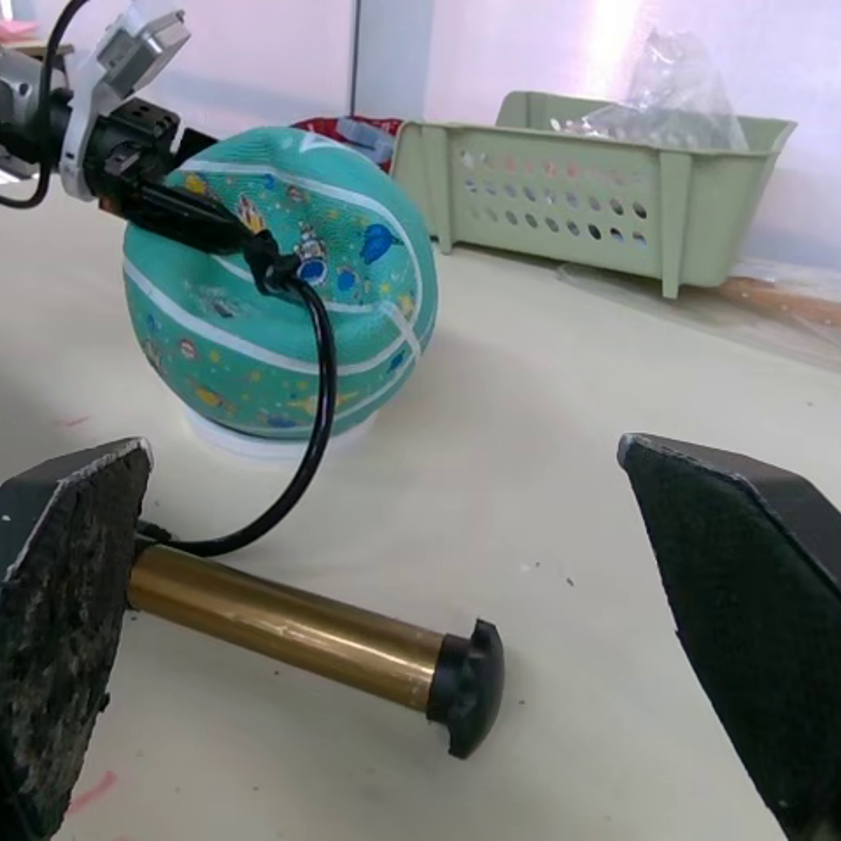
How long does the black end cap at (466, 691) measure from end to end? It comes to about 0.05 metres.
